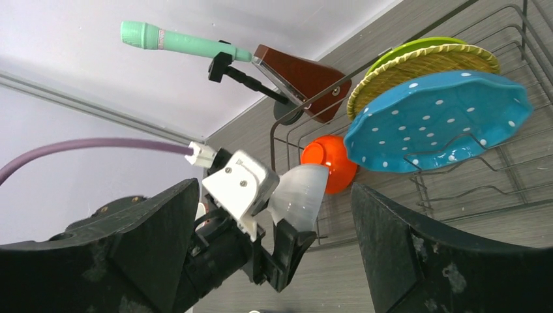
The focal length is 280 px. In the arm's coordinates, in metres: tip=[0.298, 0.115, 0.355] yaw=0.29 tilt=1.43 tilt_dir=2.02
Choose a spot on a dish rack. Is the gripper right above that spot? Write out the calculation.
Dish rack: at (498, 182)
Going straight down, the gripper lands at: (476, 253)
Error right in the picture ≈ 0.048 m
Error up in the picture ≈ 0.082 m
Picture right, in the arm's axes = (cos(yaw), sin(yaw)) = (cos(0.29), sin(0.29)) = (0.958, 0.286)
Picture up, in the arm's axes = (-sin(yaw), cos(yaw)) = (-0.286, 0.958)
Move = error right × picture right + error up × picture up = 0.048 × (0.958, 0.286) + 0.082 × (-0.286, 0.958) = (0.023, 0.092) m
Target = tip + move = (0.298, 0.115) + (0.023, 0.092) = (0.321, 0.207) m
Distance to move = √(0.023² + 0.092²) = 0.095 m
Lined up (within 0.02 m)? 0.095 ≥ 0.02, so no
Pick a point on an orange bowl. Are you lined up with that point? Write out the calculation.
Orange bowl: at (325, 152)
Going straight down, the gripper lands at: (476, 253)
Error right in the picture ≈ -0.159 m
Error up in the picture ≈ 0.178 m
Picture right, in the arm's axes = (cos(yaw), sin(yaw)) = (cos(0.29), sin(0.29)) = (0.958, 0.286)
Picture up, in the arm's axes = (-sin(yaw), cos(yaw)) = (-0.286, 0.958)
Move = error right × picture right + error up × picture up = -0.159 × (0.958, 0.286) + 0.178 × (-0.286, 0.958) = (-0.203, 0.125) m
Target = tip + move = (0.298, 0.115) + (-0.203, 0.125) = (0.095, 0.240) m
Distance to move = √((-0.203)² + 0.125²) = 0.238 m
Lined up (within 0.02 m)? 0.238 ≥ 0.02, so no
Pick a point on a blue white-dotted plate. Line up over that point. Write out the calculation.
Blue white-dotted plate: at (448, 104)
Going straight down, the gripper lands at: (476, 253)
Error right in the picture ≈ 0.049 m, after correcting for the viewing angle (in raw pixels, the point is left of the landing spot)
Error up in the picture ≈ 0.136 m
Picture right, in the arm's axes = (cos(yaw), sin(yaw)) = (cos(0.29), sin(0.29)) = (0.958, 0.286)
Picture up, in the arm's axes = (-sin(yaw), cos(yaw)) = (-0.286, 0.958)
Move = error right × picture right + error up × picture up = 0.049 × (0.958, 0.286) + 0.136 × (-0.286, 0.958) = (0.008, 0.144) m
Target = tip + move = (0.298, 0.115) + (0.008, 0.144) = (0.306, 0.259) m
Distance to move = √(0.008² + 0.144²) = 0.144 m
Lined up to begin with (within 0.02 m)? 0.144 ≥ 0.02, so no
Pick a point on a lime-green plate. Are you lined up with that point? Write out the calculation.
Lime-green plate: at (436, 42)
Going straight down, the gripper lands at: (476, 253)
Error right in the picture ≈ 0.061 m, after correcting for the viewing angle (in raw pixels, the point is left of the landing spot)
Error up in the picture ≈ 0.211 m
Picture right, in the arm's axes = (cos(yaw), sin(yaw)) = (cos(0.29), sin(0.29)) = (0.958, 0.286)
Picture up, in the arm's axes = (-sin(yaw), cos(yaw)) = (-0.286, 0.958)
Move = error right × picture right + error up × picture up = 0.061 × (0.958, 0.286) + 0.211 × (-0.286, 0.958) = (-0.002, 0.220) m
Target = tip + move = (0.298, 0.115) + (-0.002, 0.220) = (0.296, 0.335) m
Distance to move = √((-0.002)² + 0.220²) = 0.220 m
Lined up (within 0.02 m)? 0.220 ≥ 0.02, so no
